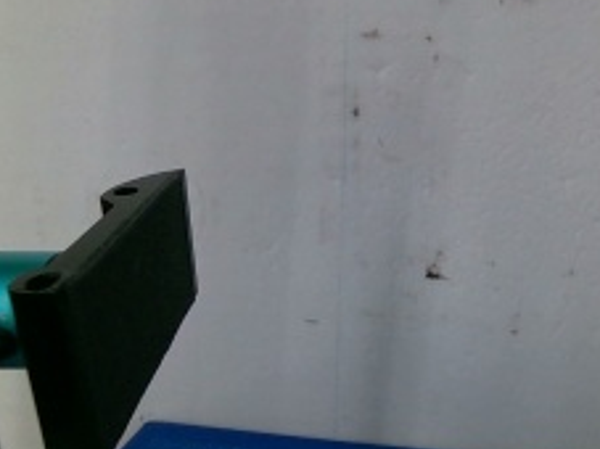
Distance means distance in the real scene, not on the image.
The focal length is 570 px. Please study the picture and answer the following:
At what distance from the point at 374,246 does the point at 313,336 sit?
49 millimetres

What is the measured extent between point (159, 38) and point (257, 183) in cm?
7.4

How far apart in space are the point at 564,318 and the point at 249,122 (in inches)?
6.10

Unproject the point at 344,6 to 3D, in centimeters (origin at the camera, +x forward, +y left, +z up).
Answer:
(22.5, -1.8, 8.8)

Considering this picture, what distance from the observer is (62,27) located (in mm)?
253

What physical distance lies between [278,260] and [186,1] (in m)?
0.116

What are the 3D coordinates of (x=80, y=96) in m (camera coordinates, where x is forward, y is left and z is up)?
(0.257, 0.095, 0.056)

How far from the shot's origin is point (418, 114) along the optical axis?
0.744 ft

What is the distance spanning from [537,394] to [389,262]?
0.085 metres

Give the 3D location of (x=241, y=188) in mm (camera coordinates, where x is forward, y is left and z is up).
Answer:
(249, 24, 16)

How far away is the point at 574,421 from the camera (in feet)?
0.780

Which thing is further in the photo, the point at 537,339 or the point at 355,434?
the point at 355,434

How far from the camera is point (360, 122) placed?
232mm

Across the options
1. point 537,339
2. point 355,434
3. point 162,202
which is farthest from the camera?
point 355,434

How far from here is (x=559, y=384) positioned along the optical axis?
0.236m

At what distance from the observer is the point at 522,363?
0.238 meters

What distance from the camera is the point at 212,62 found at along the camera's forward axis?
241mm

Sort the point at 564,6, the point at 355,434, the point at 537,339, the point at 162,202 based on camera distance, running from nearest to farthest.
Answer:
the point at 162,202 < the point at 564,6 < the point at 537,339 < the point at 355,434

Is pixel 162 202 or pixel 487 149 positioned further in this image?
pixel 487 149

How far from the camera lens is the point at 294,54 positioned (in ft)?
0.764

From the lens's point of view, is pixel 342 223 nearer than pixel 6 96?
Yes

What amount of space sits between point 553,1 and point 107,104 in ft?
0.624

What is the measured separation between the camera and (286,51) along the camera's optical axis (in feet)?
0.766
